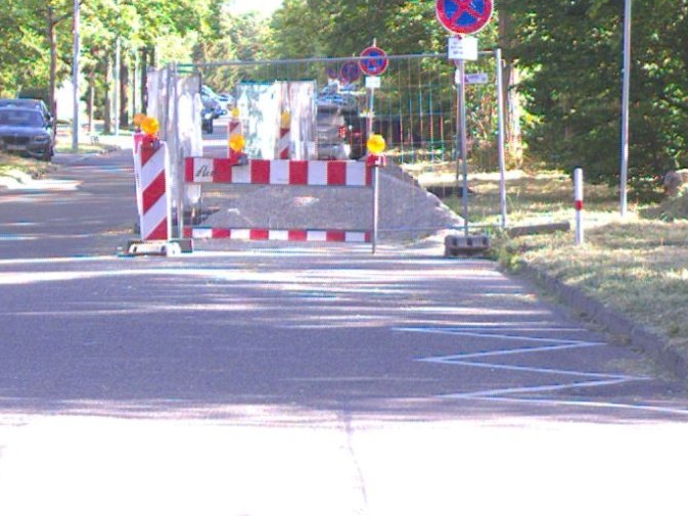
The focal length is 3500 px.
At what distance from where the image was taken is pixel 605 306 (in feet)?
86.6

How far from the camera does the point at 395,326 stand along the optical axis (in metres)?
23.9

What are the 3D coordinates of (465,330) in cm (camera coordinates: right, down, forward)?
(81, 48, 2353)

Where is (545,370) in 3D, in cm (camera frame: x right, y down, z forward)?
(116, 64, 2016)

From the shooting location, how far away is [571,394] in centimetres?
1826

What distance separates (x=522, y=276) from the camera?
99.8 ft

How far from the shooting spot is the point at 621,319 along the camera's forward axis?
81.5 feet

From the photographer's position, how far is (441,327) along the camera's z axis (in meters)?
24.0

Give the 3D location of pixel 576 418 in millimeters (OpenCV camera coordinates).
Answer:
(1128, 775, 17093)

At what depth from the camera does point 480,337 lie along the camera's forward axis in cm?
2291

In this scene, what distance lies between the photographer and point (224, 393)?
720 inches

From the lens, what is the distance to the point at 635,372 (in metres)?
19.9
